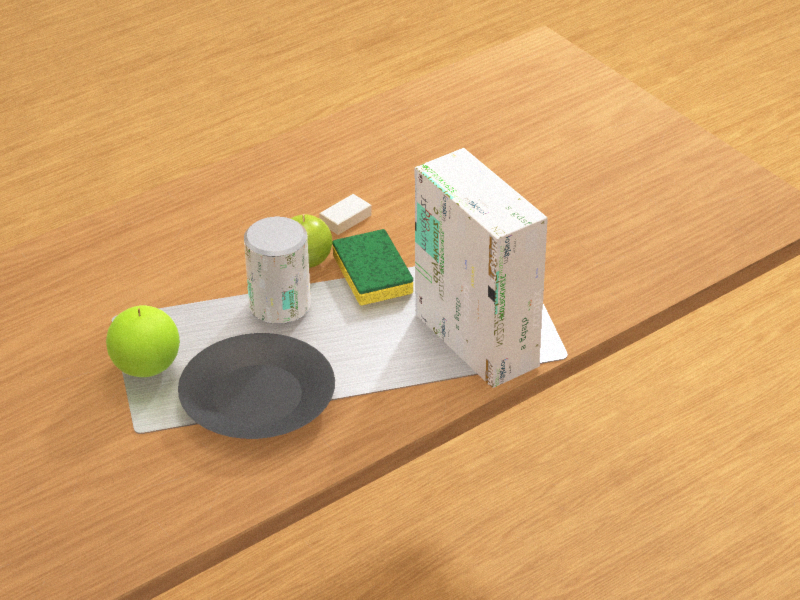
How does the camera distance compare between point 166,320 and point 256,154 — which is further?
point 256,154

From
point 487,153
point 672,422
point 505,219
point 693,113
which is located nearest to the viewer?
point 505,219

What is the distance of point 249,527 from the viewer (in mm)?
1972

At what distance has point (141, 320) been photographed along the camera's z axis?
6.929ft

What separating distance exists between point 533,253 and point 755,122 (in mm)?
1831

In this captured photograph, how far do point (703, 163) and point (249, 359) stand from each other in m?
0.70

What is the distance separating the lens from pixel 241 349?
85.38 inches

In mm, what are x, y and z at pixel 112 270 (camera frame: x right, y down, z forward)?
(-354, -36, 2308)

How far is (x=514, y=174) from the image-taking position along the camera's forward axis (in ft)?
8.05

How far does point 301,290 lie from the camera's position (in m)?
2.20

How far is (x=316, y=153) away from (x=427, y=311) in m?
0.39

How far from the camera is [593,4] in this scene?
4.11 meters

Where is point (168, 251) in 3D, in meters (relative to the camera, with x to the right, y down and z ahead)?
(-0.289, -0.061, 2.336)

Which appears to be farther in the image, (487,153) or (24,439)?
(487,153)

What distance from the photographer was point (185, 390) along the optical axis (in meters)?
2.11

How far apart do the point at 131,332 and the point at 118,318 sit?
3.1 cm

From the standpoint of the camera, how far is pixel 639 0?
4124mm
